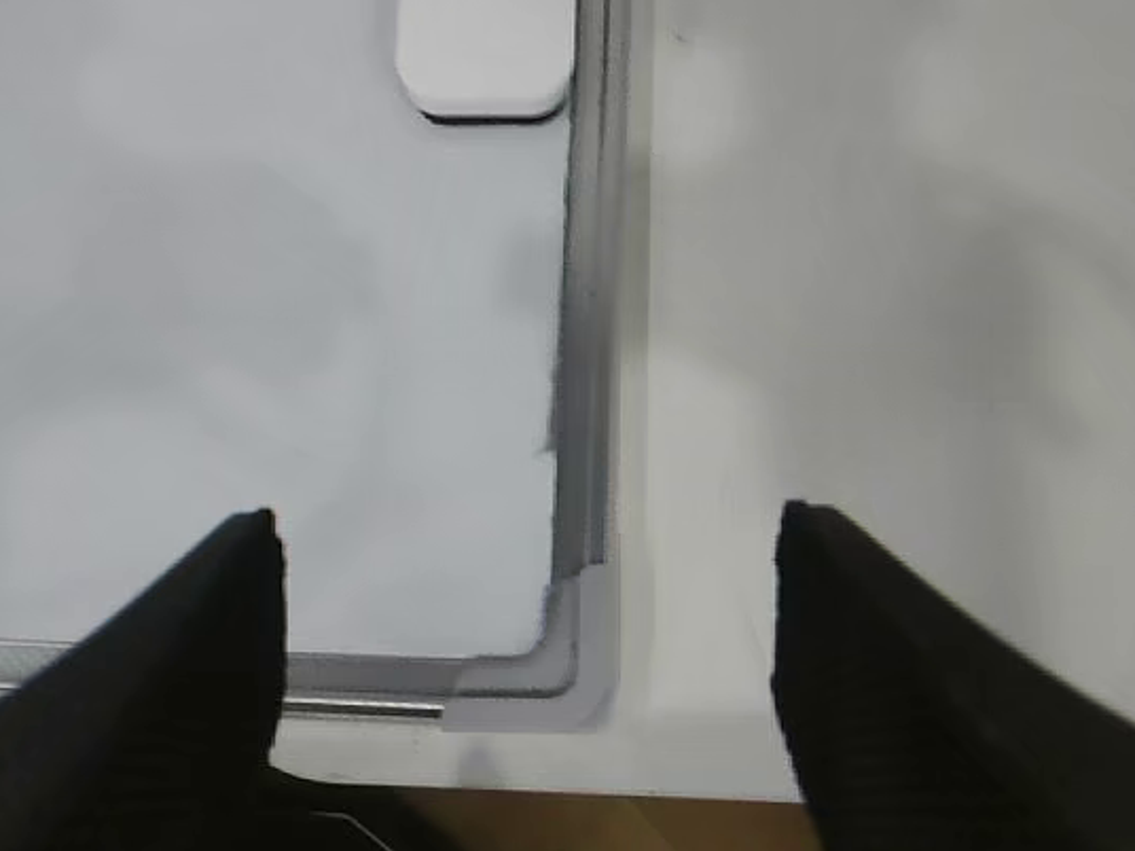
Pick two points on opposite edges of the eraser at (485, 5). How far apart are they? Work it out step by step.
Real size ≈ 6.3 cm
Edge pixels: (396, 2), (573, 8)
Apparent size = √((573 - 396)² + (8 - 2)²) = 177 px
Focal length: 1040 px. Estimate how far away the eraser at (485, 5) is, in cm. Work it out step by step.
Distance from the camera = focal length · real size / apparent size = 1040 · 6.3 / 177 = 37.0 cm
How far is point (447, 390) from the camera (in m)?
0.35
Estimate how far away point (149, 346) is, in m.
0.36
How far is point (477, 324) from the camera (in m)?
0.35
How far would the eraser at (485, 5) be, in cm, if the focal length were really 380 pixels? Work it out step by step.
Distance from the camera = focal length · real size / apparent size = 380 · 6.3 / 177 = 13.5 cm
